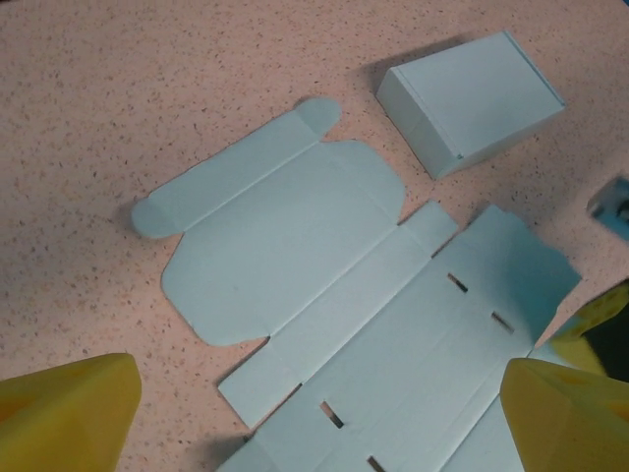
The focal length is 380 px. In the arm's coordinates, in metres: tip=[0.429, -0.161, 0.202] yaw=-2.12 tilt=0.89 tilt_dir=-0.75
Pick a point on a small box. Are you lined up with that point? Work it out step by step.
Small box: pixel (462, 103)
Where the gripper would land if it went straight down: (258, 387)
Gap right in the image ≈ 0.162 m
Gap up in the image ≈ 0.234 m
Image right, in the arm's axes = (cos(yaw), sin(yaw)) = (cos(-2.12), sin(-2.12)) = (-0.522, -0.853)
Image up, in the arm's axes = (-sin(yaw), cos(yaw)) = (0.853, -0.522)
Move = gap right × image right + gap up × image up = 0.162 × (-0.522, -0.853) + 0.234 × (0.853, -0.522) = (0.115, -0.260) m
Target = tip + move = (0.429, -0.161) + (0.115, -0.260) = (0.544, -0.421) m
Distance to move = √(0.115² + (-0.260)²) = 0.284 m
Lined up (within 0.02 m)? 0.284 ≥ 0.02, so no
